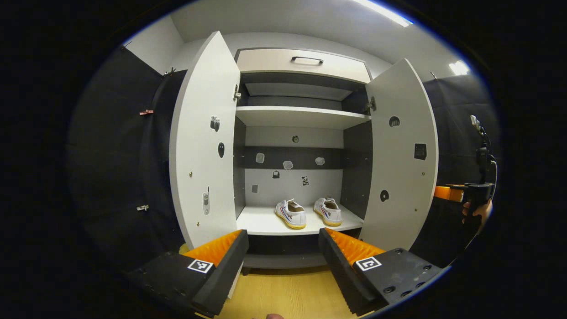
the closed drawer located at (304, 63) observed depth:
43.0 cm
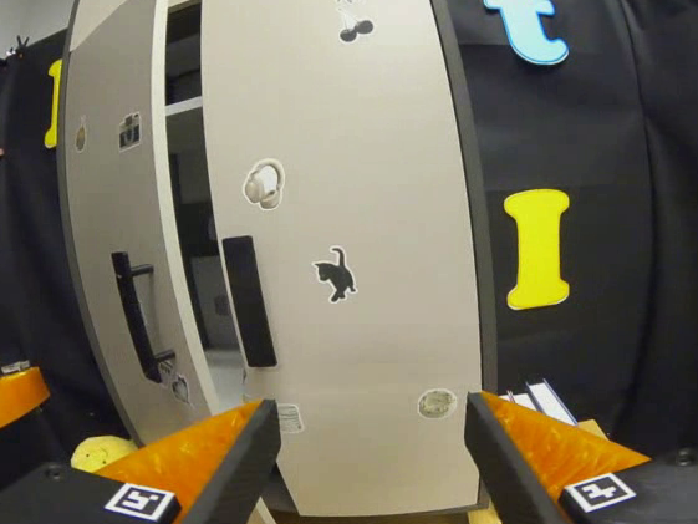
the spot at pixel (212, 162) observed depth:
38.0 cm
